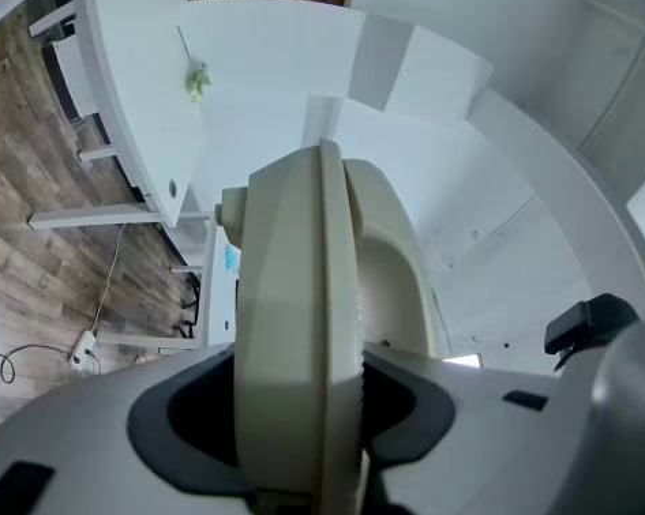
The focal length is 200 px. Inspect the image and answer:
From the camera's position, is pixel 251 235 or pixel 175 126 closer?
pixel 251 235

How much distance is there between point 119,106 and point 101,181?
1.059 m

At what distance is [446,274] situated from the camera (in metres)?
2.114

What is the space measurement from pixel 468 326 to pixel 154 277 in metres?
3.076

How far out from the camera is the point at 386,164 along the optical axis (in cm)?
127.2

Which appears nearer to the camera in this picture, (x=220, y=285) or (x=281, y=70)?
(x=281, y=70)

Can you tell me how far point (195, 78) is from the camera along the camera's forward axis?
0.500 metres

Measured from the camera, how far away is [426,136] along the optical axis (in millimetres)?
1126

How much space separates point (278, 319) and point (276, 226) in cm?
4.2

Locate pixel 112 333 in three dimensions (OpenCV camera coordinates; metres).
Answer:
(-1.335, 0.533, 0.889)

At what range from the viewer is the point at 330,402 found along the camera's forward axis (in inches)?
2.90

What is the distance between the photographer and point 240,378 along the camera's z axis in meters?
0.074

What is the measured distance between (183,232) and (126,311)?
0.908 meters

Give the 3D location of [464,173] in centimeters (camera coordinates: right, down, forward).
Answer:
(118.2, -65.8, 148.1)

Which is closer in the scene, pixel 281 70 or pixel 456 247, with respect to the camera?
pixel 281 70

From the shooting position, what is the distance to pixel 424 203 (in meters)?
1.742

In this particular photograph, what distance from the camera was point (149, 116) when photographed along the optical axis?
12.62 inches
